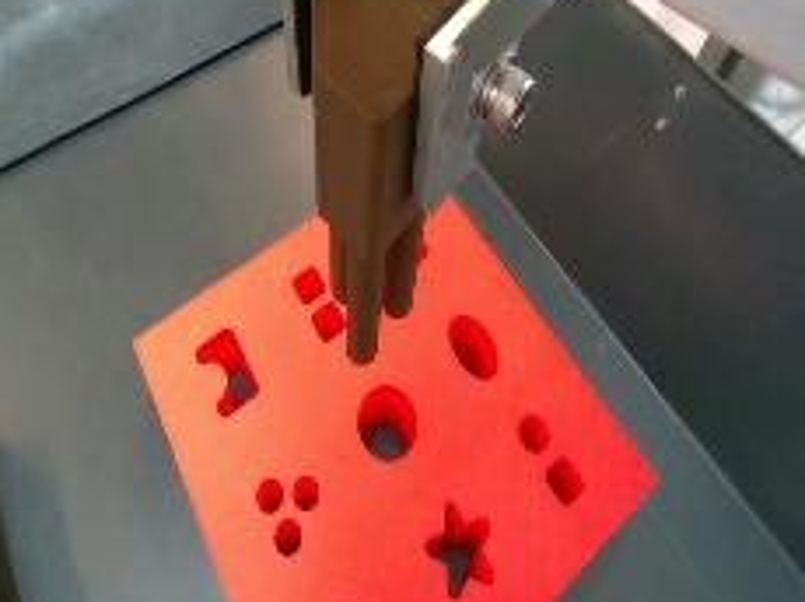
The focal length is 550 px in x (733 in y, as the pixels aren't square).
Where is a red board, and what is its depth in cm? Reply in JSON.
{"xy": [512, 467], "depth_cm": 31.6}
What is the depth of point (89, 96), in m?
0.489
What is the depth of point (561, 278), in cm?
43.3
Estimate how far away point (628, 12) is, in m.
0.336
